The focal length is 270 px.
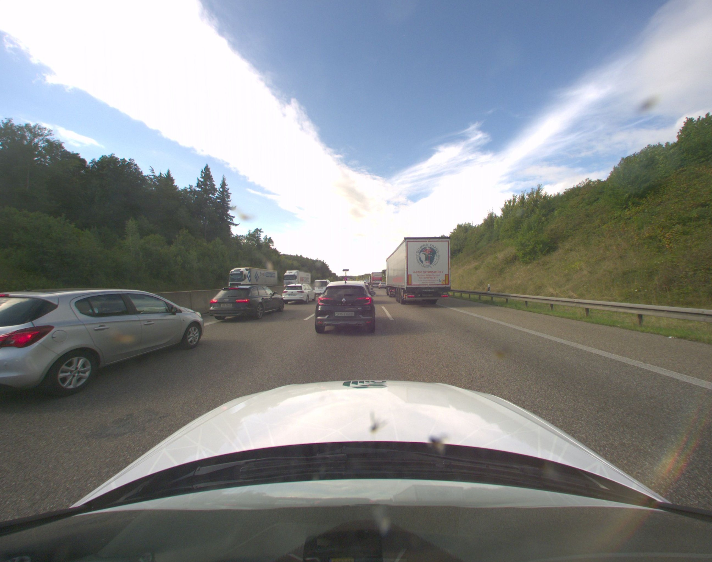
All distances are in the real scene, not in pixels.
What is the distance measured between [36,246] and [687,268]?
48.5 m

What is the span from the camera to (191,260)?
51502 mm

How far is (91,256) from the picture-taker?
99.7 ft

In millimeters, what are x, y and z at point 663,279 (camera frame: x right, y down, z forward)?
(13034, 1, 11464)

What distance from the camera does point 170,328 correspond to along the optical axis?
555cm

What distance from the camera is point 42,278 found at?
25803 mm

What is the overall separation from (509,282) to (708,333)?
58.1 feet

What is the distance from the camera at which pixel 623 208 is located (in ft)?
67.3

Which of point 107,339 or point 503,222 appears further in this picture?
point 503,222

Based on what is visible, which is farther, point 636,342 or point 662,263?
point 662,263

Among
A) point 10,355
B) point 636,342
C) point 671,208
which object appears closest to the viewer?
point 10,355

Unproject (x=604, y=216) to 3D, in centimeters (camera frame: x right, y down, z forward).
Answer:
(2047, -527, 2244)

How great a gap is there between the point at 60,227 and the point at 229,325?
114 feet

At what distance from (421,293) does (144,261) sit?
39.0m

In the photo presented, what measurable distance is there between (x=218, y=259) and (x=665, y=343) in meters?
63.1

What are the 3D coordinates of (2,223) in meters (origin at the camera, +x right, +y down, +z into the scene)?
(-37.88, -5.86, 28.19)

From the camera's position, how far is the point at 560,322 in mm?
9386

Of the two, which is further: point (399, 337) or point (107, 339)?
point (399, 337)

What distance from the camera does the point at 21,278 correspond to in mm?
24151

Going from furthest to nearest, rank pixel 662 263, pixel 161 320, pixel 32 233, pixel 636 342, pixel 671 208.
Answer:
pixel 32 233
pixel 671 208
pixel 662 263
pixel 636 342
pixel 161 320

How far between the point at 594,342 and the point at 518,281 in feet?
60.6

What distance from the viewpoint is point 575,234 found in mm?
23462

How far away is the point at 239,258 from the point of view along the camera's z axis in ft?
220
